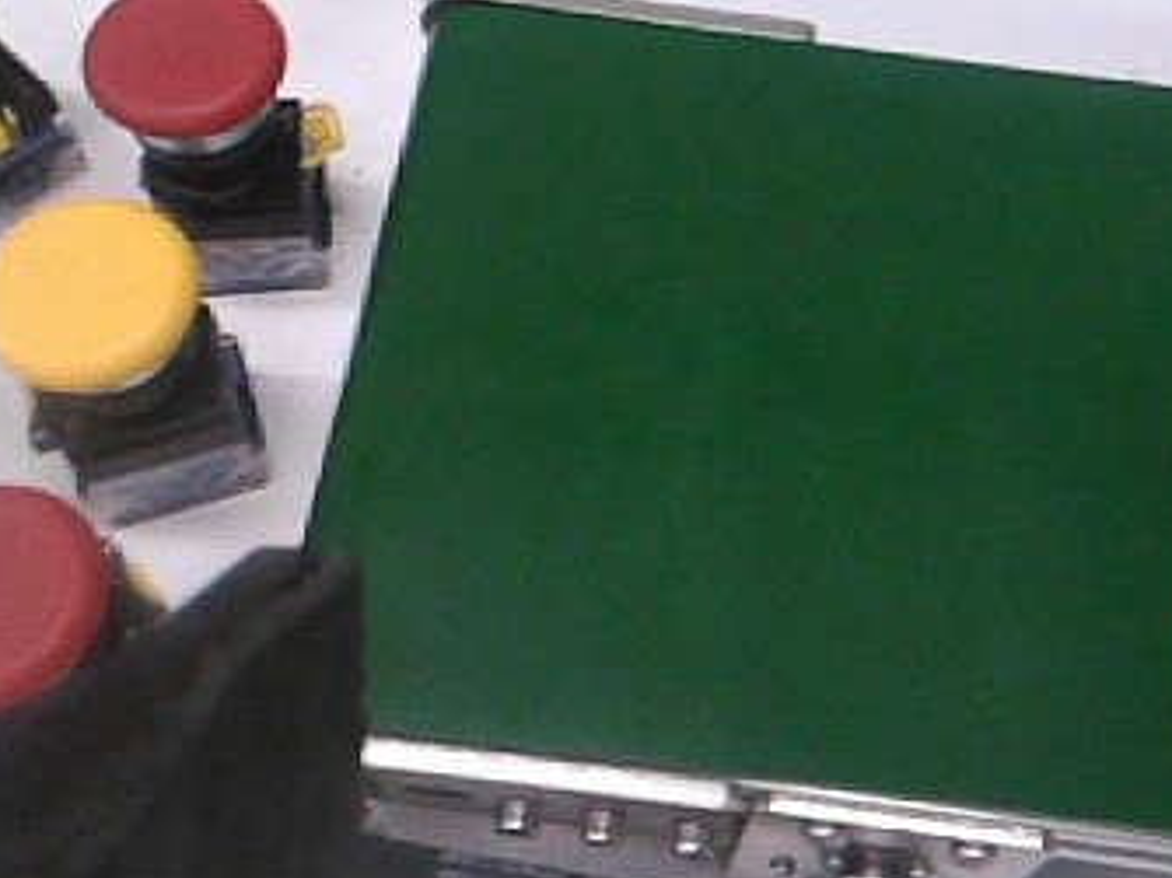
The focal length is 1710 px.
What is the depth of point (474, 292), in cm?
31.6
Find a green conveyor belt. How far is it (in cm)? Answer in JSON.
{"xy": [806, 393], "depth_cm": 31.1}
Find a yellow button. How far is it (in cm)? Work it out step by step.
Position in the image: (89, 288)
Opposite edges: (87, 201), (87, 390)
Span in the image = 390 − 201 = 189 px
Real span ≈ 3.5 cm
Depth = focal length × real span ÷ span in the image = 1710 × 3.5 ÷ 189 = 31.7 cm
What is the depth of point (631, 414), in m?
0.307
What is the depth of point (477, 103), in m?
0.337
